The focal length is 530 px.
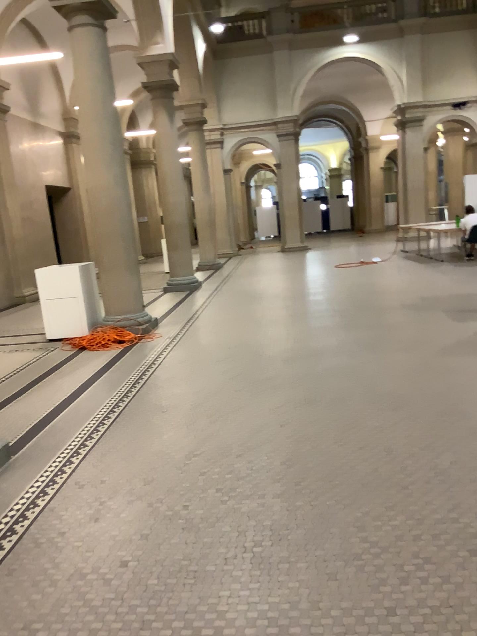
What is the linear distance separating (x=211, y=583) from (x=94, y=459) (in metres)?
1.46

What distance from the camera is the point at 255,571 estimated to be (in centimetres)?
220

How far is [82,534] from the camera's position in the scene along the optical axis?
2.57 meters

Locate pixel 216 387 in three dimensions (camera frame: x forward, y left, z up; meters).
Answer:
(4.54, 0.18, -0.66)

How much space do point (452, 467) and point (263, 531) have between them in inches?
45.2

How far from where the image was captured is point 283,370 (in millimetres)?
4848

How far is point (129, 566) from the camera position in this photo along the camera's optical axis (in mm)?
2309

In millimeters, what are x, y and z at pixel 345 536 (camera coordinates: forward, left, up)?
(2373, -486, -1015)

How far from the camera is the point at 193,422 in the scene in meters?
3.83

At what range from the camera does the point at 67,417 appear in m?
4.14

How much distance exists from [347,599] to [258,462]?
1.19 metres

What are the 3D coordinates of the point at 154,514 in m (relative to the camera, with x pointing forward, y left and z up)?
(2.69, 0.43, -1.04)

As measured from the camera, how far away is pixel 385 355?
16.4 ft

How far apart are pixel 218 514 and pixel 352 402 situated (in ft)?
5.42

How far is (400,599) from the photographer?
1.98 m

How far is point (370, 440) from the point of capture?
10.9 ft

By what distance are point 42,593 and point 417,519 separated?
168cm
